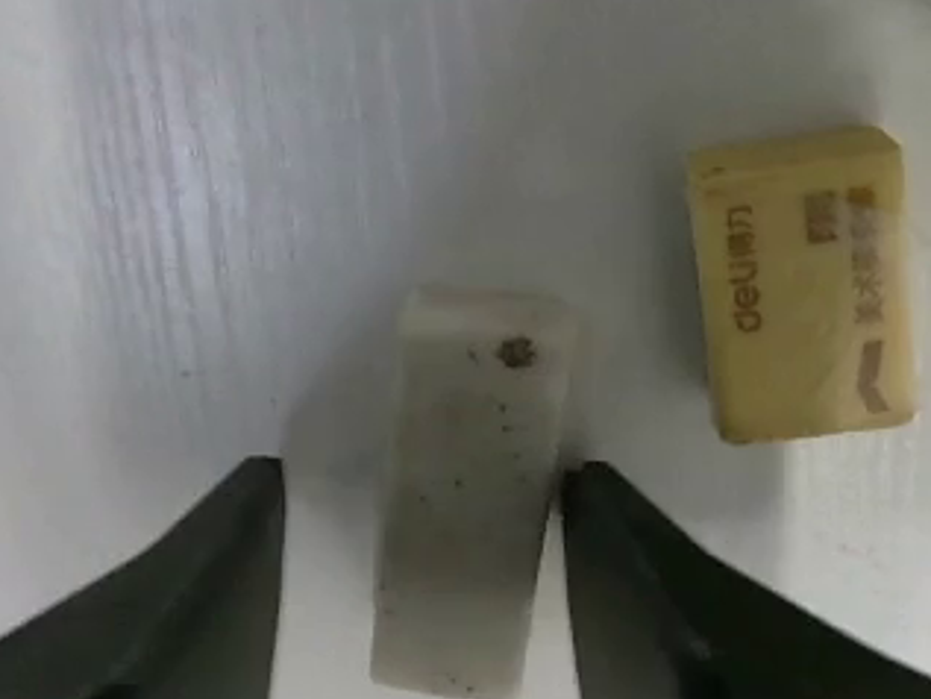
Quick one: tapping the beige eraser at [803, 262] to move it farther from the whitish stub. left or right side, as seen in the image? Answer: left
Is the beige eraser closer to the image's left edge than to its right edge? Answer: no
